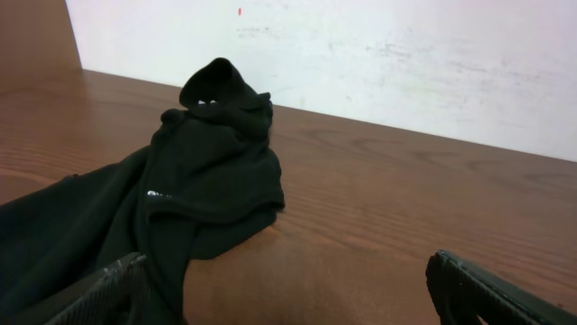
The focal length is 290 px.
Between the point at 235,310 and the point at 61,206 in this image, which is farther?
the point at 61,206

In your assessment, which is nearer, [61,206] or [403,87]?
[61,206]

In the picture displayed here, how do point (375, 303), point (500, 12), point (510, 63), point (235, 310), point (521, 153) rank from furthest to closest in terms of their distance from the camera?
1. point (521, 153)
2. point (510, 63)
3. point (500, 12)
4. point (375, 303)
5. point (235, 310)

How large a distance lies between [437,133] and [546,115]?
194 mm

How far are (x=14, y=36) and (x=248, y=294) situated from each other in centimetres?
60.1

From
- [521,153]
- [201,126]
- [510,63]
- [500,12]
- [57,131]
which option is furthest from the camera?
[521,153]

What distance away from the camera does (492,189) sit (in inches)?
17.88

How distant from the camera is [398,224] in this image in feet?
1.183

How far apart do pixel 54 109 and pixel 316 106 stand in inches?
18.07

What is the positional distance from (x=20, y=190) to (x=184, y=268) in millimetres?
219

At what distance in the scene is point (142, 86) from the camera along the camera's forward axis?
604 mm

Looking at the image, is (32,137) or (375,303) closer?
(375,303)

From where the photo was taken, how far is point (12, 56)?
0.509m

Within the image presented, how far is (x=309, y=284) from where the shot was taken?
274mm

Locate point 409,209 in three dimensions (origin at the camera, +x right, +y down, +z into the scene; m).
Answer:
(0.160, 0.062, 0.387)

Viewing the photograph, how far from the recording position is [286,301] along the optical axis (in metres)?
0.257

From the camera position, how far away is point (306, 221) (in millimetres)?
343

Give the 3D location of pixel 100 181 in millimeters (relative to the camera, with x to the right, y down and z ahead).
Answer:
(-201, 20, 313)

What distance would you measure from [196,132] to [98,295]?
324mm

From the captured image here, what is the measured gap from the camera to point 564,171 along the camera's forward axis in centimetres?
54.2

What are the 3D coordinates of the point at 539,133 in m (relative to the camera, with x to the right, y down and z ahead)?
(0.494, -0.057, 0.568)

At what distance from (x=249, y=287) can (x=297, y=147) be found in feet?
0.867

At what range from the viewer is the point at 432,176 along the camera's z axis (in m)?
0.466
